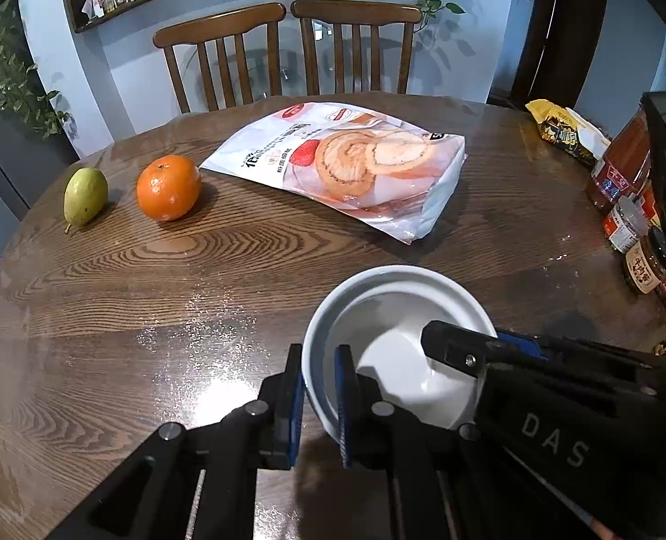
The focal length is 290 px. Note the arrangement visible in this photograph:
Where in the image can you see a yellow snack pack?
[560,128]

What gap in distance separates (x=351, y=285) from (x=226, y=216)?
151 mm

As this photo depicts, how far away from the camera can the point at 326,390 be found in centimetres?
10.2

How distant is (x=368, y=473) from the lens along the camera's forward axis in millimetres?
126

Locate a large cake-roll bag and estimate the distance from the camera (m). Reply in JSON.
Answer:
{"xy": [347, 165], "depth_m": 0.185}

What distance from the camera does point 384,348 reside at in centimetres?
13.1

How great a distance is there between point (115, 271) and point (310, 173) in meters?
0.19

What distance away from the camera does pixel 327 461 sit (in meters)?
0.13

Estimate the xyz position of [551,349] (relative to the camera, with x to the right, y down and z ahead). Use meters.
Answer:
(0.102, 0.036, 0.100)

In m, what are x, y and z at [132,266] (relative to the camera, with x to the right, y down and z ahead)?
(-0.170, -0.005, 0.198)

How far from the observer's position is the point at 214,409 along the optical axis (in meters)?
0.14

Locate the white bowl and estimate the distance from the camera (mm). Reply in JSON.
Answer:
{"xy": [398, 299], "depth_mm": 127}

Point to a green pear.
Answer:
(86, 197)

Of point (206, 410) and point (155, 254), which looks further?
point (155, 254)

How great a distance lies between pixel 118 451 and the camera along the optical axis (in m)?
0.12

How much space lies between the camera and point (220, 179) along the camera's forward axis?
25.1cm

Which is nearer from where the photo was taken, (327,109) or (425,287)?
(425,287)

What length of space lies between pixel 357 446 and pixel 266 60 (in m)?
1.14

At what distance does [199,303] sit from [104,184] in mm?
195

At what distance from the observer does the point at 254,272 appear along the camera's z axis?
195 millimetres

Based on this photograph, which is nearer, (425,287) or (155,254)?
(425,287)
